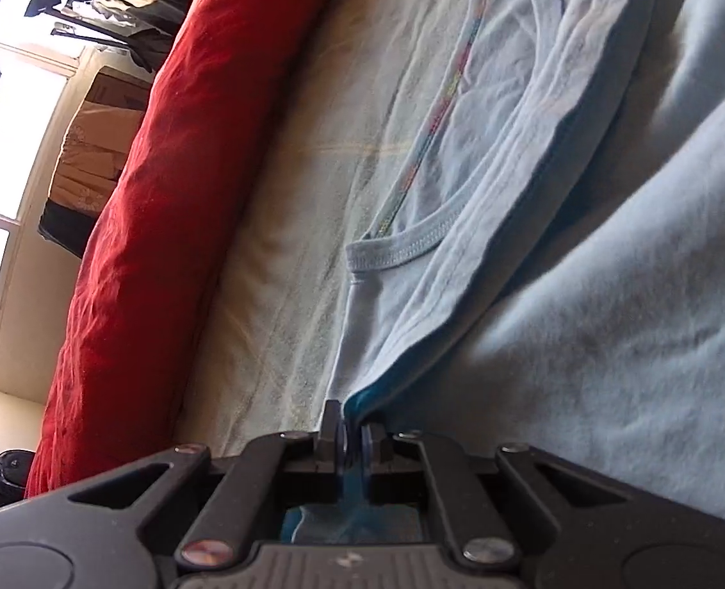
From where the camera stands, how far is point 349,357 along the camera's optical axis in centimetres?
22.6

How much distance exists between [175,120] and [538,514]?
495mm

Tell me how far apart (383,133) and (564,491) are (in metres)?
0.23

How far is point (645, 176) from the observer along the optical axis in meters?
0.11

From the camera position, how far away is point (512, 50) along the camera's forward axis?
0.598ft

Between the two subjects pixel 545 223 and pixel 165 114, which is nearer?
pixel 545 223

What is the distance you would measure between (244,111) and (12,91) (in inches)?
81.31

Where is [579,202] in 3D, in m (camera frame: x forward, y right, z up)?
(0.128, 0.064, 0.027)

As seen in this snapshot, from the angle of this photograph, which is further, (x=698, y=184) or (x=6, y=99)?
(x=6, y=99)

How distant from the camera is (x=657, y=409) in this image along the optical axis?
0.09 meters

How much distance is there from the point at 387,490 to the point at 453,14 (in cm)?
25.0

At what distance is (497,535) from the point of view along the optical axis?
2.47 inches

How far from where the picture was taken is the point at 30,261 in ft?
6.05

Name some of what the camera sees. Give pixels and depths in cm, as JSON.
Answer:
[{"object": "cardboard box", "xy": [91, 150], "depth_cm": 135.0}, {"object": "light blue T-shirt", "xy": [642, 265], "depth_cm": 9.9}, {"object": "red duvet", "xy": [175, 137], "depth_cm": 45.0}]

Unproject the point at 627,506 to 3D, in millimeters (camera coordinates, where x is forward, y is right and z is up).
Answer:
(64, 44, -34)

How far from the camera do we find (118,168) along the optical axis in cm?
140.1

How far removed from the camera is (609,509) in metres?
0.06

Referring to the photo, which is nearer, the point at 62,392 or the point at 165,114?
the point at 165,114
